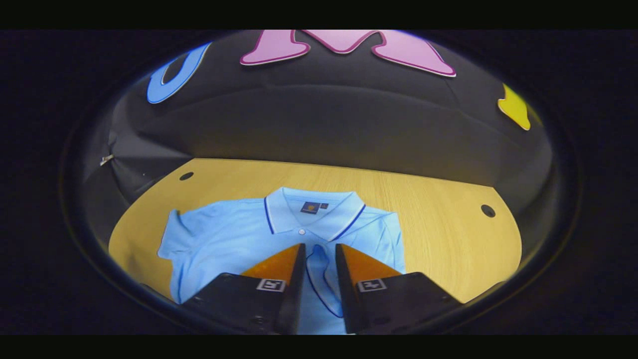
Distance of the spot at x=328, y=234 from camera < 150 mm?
No.
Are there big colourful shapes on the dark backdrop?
Yes, there are big colourful shapes on the dark backdrop.
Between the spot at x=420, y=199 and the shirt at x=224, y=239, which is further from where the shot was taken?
spot at x=420, y=199
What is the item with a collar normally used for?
Wearing on the upper body
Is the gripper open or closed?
The gripper looks slightly open, with a gap between its fingers.
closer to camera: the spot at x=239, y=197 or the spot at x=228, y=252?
spot at x=228, y=252
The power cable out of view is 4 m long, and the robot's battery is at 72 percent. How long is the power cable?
4 m
